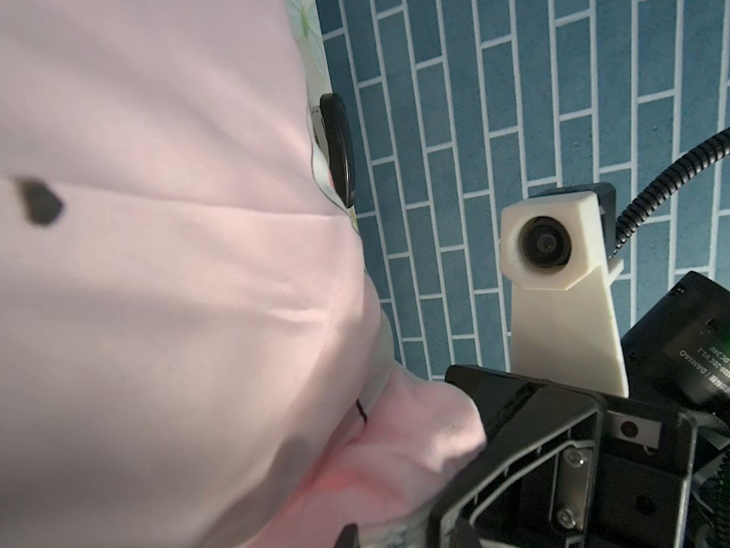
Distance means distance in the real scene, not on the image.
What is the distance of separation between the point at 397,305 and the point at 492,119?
28.5 cm

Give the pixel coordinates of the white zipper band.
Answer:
[393, 541]

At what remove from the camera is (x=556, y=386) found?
139mm

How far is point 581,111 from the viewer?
1.403 ft

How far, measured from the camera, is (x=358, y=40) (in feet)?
1.691

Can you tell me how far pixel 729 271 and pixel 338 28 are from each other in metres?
0.569

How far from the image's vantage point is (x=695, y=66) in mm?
374

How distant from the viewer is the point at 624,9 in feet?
1.281

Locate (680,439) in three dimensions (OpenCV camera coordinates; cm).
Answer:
(11.4, 5.6, 11.8)

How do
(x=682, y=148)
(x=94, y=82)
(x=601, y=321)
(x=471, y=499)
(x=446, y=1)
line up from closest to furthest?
(x=94, y=82) → (x=471, y=499) → (x=601, y=321) → (x=682, y=148) → (x=446, y=1)

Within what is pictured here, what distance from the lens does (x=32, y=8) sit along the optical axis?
0.233ft

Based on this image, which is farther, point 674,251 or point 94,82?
point 674,251

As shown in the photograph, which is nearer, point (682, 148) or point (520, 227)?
point (520, 227)

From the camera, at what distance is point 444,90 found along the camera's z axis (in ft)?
1.594

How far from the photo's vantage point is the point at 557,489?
0.124 metres

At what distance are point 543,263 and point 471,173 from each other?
39.8cm

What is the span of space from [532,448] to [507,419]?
0.016 meters

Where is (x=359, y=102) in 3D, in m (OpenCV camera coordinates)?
(-0.003, -0.219, 0.536)
